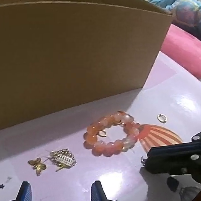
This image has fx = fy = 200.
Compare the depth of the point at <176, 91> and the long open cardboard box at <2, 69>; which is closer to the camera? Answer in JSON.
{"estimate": "long open cardboard box at <2, 69>"}
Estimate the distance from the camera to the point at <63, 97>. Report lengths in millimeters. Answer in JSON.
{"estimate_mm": 189}
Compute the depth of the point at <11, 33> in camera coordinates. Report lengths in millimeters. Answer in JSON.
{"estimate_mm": 112}
